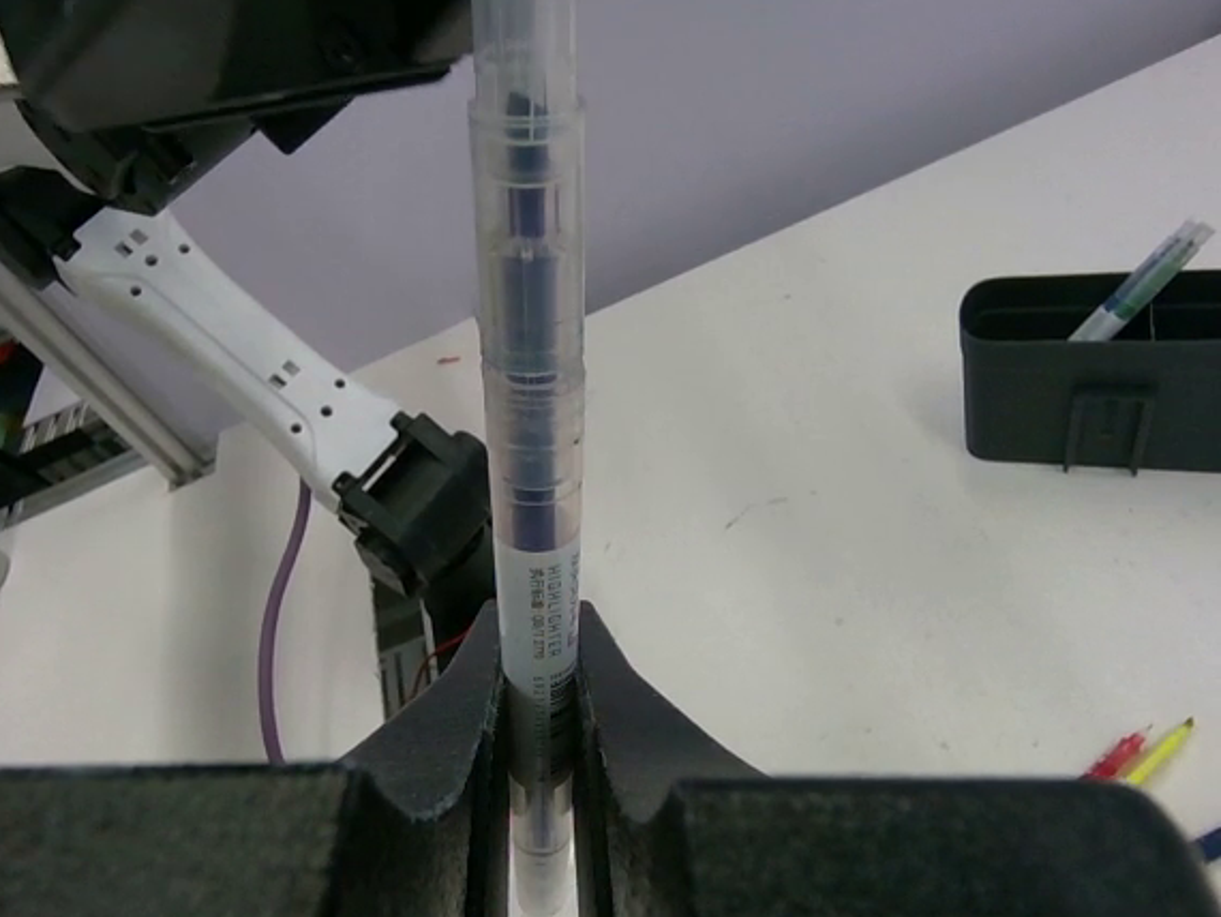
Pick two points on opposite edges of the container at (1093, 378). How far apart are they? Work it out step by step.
Physical size ~ 10.6 cm
Edges: (1089, 275), (1094, 466)
Size in the image = sqrt((1094 - 1089)**2 + (466 - 275)**2) = 191 px
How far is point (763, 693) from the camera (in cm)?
46.3
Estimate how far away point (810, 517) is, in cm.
52.2
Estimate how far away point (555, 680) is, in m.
0.11
